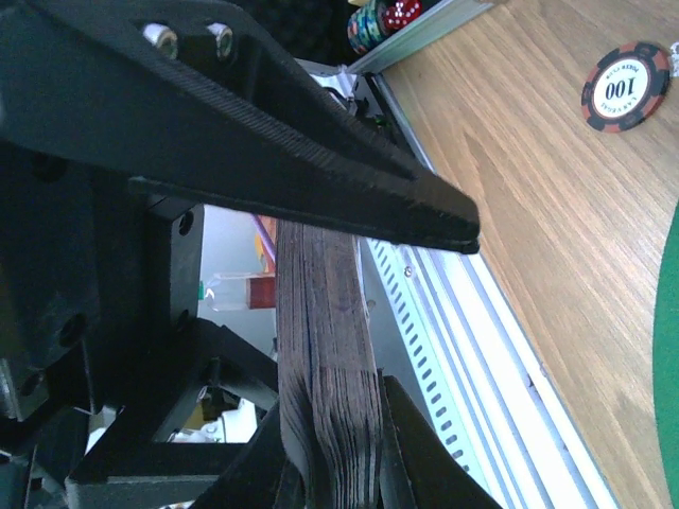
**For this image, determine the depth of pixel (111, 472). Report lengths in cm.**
approx. 10.4 cm

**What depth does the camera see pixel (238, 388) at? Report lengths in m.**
approx. 0.145 m

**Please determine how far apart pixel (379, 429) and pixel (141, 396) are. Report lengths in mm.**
approx. 90 mm

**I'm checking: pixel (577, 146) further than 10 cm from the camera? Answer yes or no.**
yes

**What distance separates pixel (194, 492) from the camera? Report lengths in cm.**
approx. 11.0 cm

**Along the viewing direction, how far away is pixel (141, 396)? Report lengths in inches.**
approx. 4.9 in

